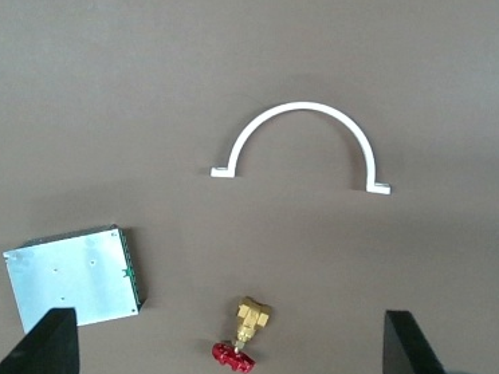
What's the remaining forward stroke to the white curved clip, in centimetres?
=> 40.7 cm
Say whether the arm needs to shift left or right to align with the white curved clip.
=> right
